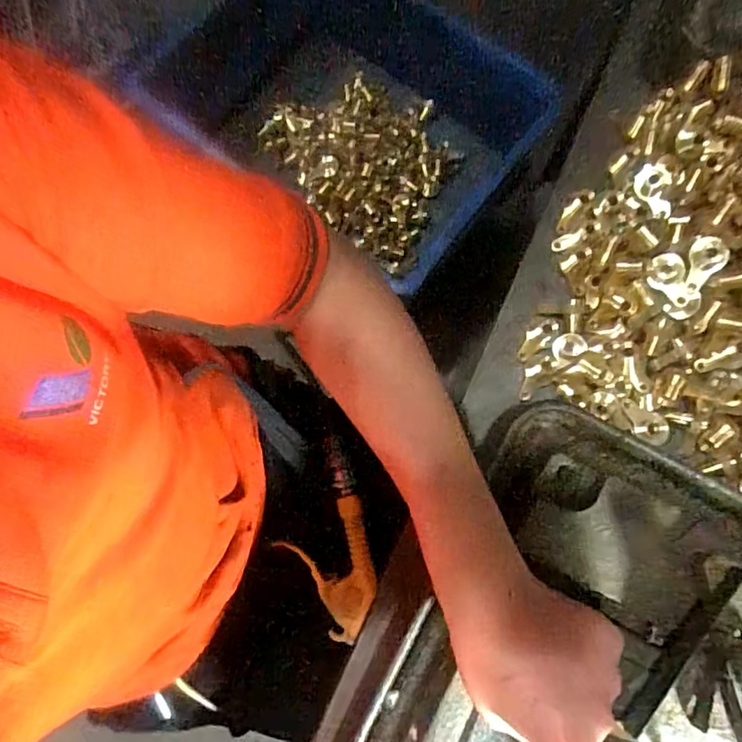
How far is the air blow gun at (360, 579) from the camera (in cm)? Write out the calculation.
Edges: (332, 435), (351, 645)
Real size ≈ 19.9 cm
Size in the image = √((351 − 332)² + (645 − 435)²) = 211 px
Focal length ≈ 550 px
Distance from the camera = focal length × real size / size in the image = 550 × 19.9 / 211 = 51.9 cm
